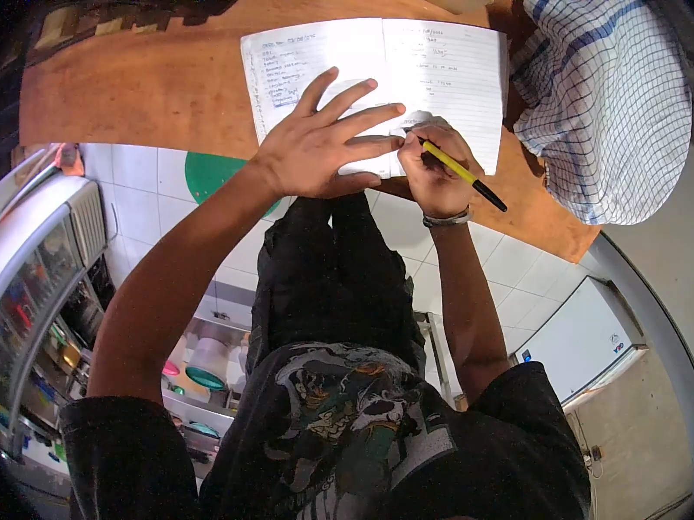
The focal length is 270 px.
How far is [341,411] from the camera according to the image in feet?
0.752

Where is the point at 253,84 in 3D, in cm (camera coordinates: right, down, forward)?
(-10.9, -19.9, 24.1)

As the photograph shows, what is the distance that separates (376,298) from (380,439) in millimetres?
367

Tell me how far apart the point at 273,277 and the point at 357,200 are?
0.401m

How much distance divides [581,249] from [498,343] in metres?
0.303

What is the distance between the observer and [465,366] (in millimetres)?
364

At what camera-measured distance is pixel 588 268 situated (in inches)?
52.38

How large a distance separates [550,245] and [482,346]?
0.791ft

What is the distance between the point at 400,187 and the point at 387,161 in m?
0.038

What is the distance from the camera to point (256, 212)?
0.278 m

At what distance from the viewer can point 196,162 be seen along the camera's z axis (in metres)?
0.683

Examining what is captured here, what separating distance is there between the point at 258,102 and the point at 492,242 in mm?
1427

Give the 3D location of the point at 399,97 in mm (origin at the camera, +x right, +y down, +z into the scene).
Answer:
(57, -187, 262)

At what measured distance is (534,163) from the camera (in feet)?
0.984

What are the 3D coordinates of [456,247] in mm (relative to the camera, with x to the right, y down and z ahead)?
(144, -17, 331)

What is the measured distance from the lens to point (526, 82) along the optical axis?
22.3 cm

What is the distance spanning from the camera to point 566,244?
15.22 inches

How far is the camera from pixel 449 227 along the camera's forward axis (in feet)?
1.065
